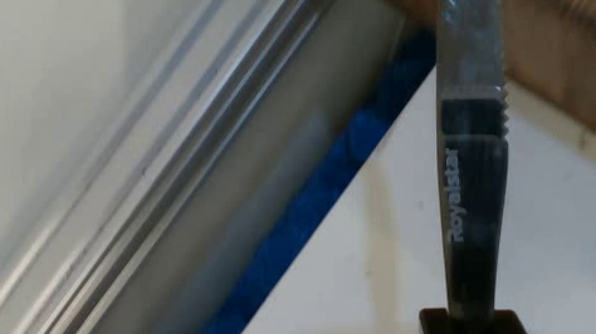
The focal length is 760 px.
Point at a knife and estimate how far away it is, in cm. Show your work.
Position in the image: (472, 94)
Opposite edges: (438, 137), (504, 136)
Size in pixels = √((504 − 438)² + (137 − 136)²) = 66 px
Actual size ≈ 1.3 cm
Distance = focal length × actual size ÷ size in pixels = 760 × 1.3 ÷ 66 = 15.0 cm
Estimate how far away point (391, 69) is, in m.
0.74
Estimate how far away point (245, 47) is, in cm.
56.5
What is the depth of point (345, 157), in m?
0.75
